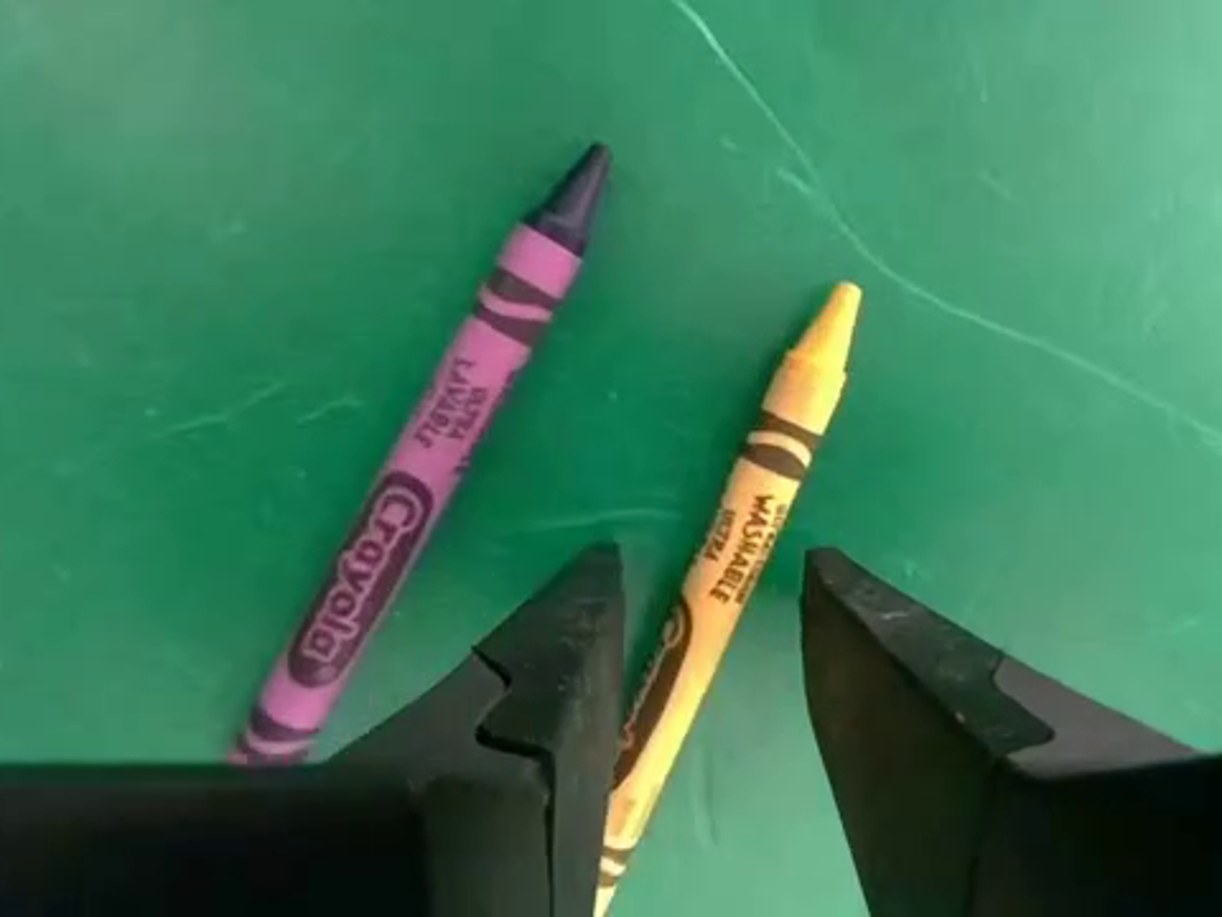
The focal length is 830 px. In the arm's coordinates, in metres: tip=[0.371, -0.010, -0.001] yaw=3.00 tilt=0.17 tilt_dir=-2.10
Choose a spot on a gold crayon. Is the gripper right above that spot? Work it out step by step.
Gold crayon: pixel (729, 551)
Where the gripper would land: (730, 593)
Error right in the image: about 0.000 m
Error up in the image: about 0.007 m
Image right, in the arm's axes = (cos(yaw), sin(yaw)) = (cos(3.00), sin(3.00)) = (-0.990, 0.141)
Image up, in the arm's axes = (-sin(yaw), cos(yaw)) = (-0.141, -0.990)
Move = error right * image right + error up * image up = 0.000 * (-0.990, 0.141) + 0.007 * (-0.141, -0.990) = (-0.001, -0.007) m
New position = tip + move = (0.371, -0.010) + (-0.001, -0.007) = (0.370, -0.017) m
Distance to move = sqrt((-0.001)^2 + (-0.007)^2) = 0.007 m
Lined up (within 0.02 m)? 0.007 < 0.02, so yes
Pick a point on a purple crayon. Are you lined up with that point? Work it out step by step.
Purple crayon: pixel (423, 497)
Where the gripper would land: (730, 593)
Error right in the image: about -0.037 m
Error up in the image: about 0.015 m
Image right, in the arm's axes = (cos(yaw), sin(yaw)) = (cos(3.00), sin(3.00)) = (-0.990, 0.141)
Image up, in the arm's axes = (-sin(yaw), cos(yaw)) = (-0.141, -0.990)
Move = error right * image right + error up * image up = -0.037 * (-0.990, 0.141) + 0.015 * (-0.141, -0.990) = (0.035, -0.020) m
New position = tip + move = (0.371, -0.010) + (0.035, -0.020) = (0.406, -0.030) m
Distance to move = sqrt(0.035^2 + (-0.020)^2) = 0.040 m
Lined up (within 0.02 m)? 0.040 >= 0.02, so no
